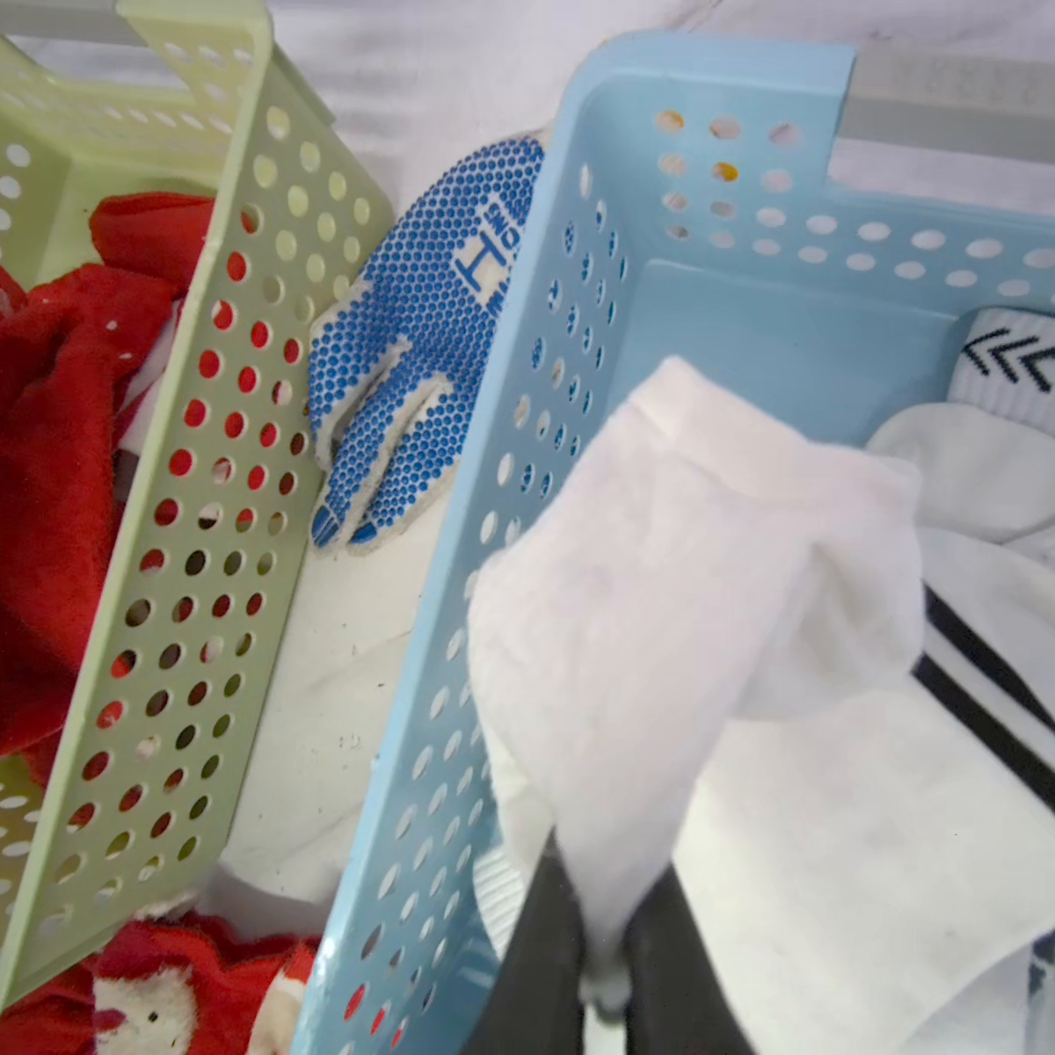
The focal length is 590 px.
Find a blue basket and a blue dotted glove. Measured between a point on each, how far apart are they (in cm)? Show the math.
Blue basket: at (816, 313), depth ≈ 20.7 cm
Blue dotted glove: at (400, 345), depth ≈ 23.5 cm
Gap across the image ≈ 15.5 cm
Depth gap = 23.5 - 20.7 = 2.8 cm
Total distance = √(gap across the image² + depth gap²) = √(15.5² + 2.8²) = 15.8 cm
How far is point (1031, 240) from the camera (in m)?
0.16
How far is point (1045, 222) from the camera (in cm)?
15.0
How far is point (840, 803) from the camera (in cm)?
13.3
